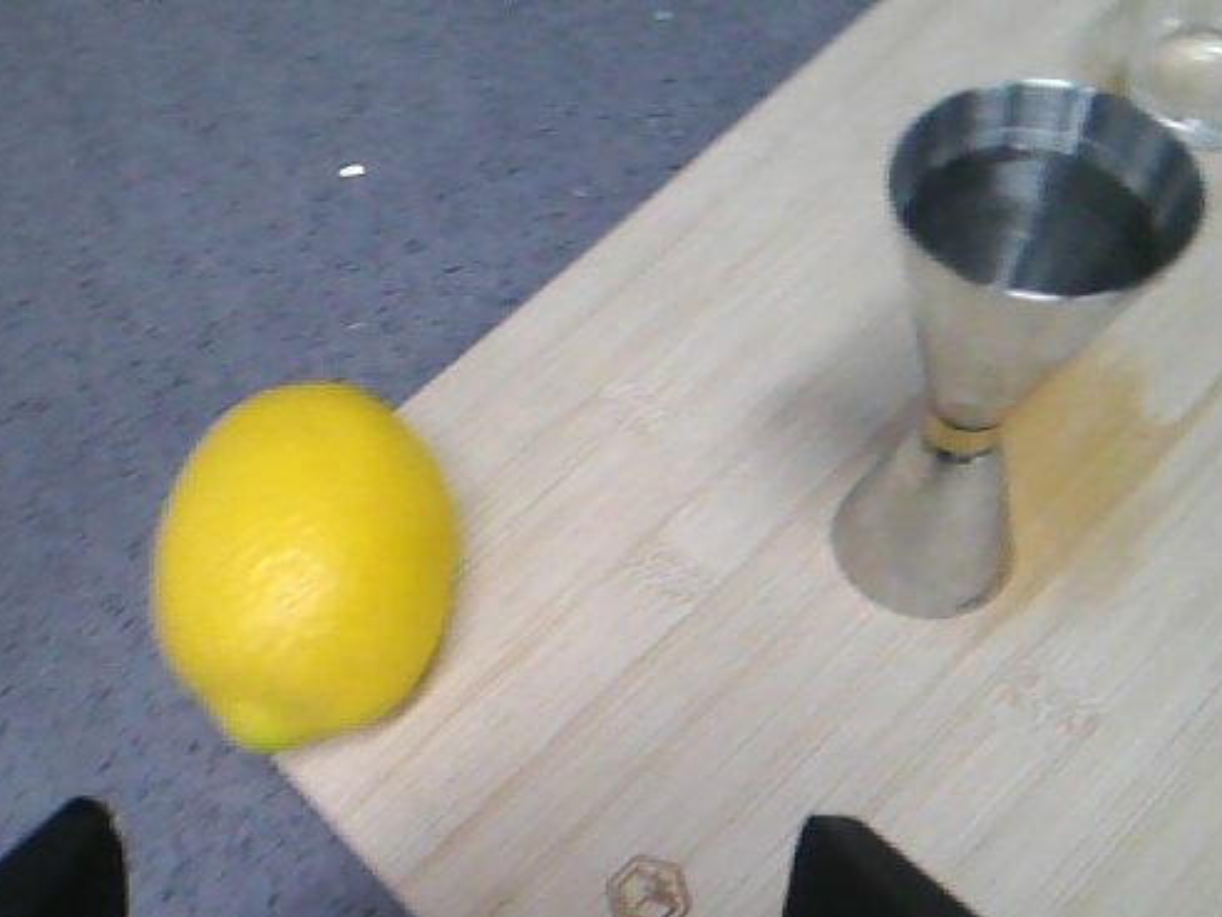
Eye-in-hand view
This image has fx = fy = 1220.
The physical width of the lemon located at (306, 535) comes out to 0.07 m.
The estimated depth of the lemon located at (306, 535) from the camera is 0.25 m.
